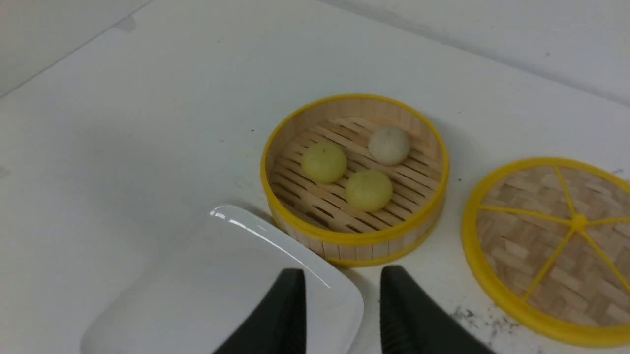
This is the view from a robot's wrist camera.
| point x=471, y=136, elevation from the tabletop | 0.0 inches. |
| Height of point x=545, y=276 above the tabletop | 1.1 inches. |
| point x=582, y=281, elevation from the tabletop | 1.2 inches. |
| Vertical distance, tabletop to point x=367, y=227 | 1.2 inches. |
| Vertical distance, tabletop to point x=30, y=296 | 0.0 inches. |
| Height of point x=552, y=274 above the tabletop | 1.2 inches. |
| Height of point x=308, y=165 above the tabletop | 2.1 inches. |
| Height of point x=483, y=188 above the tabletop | 0.8 inches. |
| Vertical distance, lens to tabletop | 18.3 inches. |
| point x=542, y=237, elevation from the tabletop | 1.4 inches. |
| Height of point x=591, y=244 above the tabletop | 1.5 inches. |
